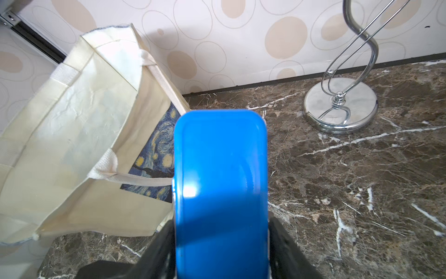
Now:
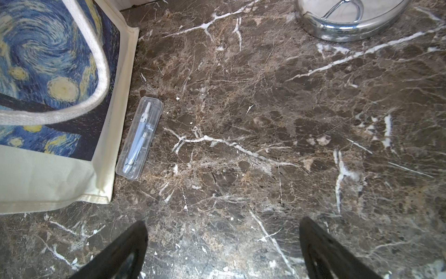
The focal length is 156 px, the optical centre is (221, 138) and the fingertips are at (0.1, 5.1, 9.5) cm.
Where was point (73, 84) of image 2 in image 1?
[171, 157]
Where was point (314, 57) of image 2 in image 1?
[316, 142]
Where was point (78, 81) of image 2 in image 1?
[173, 154]
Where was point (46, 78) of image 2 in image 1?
[162, 156]
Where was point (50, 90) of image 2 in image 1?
[163, 162]
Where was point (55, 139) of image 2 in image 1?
[161, 190]
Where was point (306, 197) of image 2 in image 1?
[315, 243]
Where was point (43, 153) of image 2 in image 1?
[155, 199]
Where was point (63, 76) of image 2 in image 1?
[168, 153]
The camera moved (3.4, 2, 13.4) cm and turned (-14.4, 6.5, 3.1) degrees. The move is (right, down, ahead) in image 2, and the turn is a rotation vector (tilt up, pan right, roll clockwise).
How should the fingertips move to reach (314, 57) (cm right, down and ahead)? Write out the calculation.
Match in image 1: (316, 142)
Lens distortion: small, but non-square pixels can throw off triangulation
Estimated depth: about 23.6 cm
Right of the camera: about 14.0 cm
Down from the camera: about -11.4 cm
Offset = (right, down, depth) - fingertips = (14.0, -11.4, 23.6) - (0.1, 5.1, 9.5) = (13.9, -16.5, 14.1) cm
Between the fingers? no
